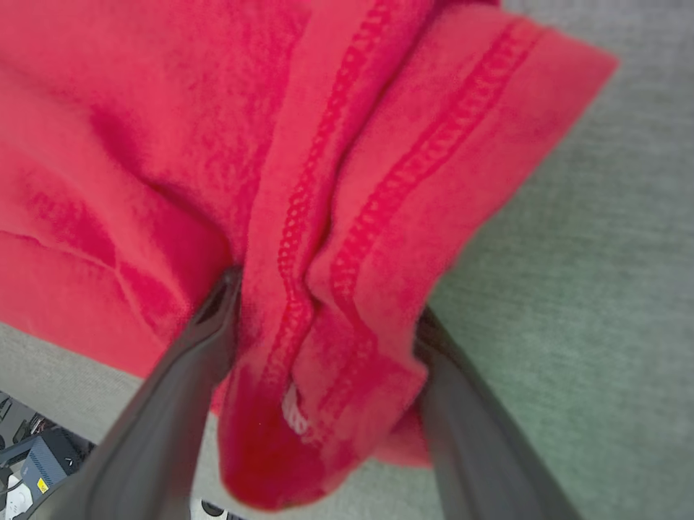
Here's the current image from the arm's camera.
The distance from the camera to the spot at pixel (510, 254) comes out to 8.3 centimeters.
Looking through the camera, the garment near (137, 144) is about 9.3 centimeters away.
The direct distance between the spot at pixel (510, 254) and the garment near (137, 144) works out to 10.0 centimeters.
